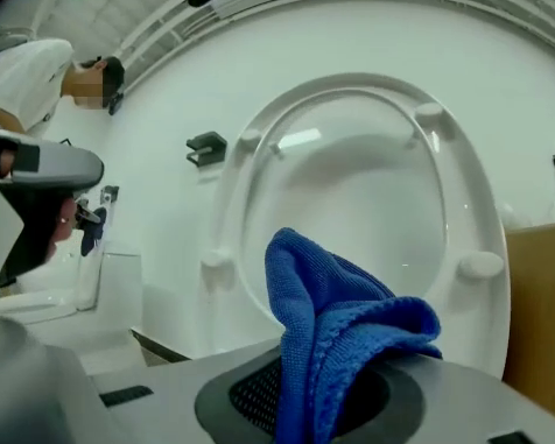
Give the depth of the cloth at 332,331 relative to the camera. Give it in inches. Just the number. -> 2.8
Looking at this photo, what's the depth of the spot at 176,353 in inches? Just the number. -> 28.6
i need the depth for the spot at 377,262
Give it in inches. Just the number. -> 7.7
